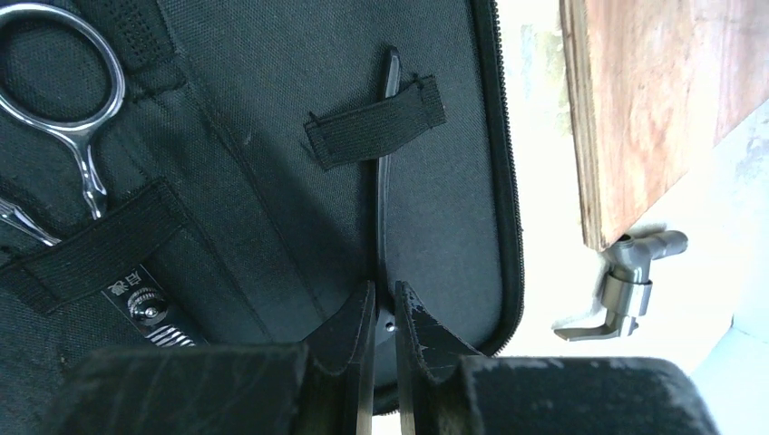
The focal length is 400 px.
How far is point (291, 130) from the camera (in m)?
0.122
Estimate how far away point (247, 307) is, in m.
0.134
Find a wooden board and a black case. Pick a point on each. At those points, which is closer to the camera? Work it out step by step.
Wooden board: pixel (668, 56), depth ≈ 21.1 cm
Black case: pixel (244, 68), depth ≈ 11.0 cm
Comparison: 11.0 < 21.1
Answer: black case
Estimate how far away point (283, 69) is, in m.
0.115
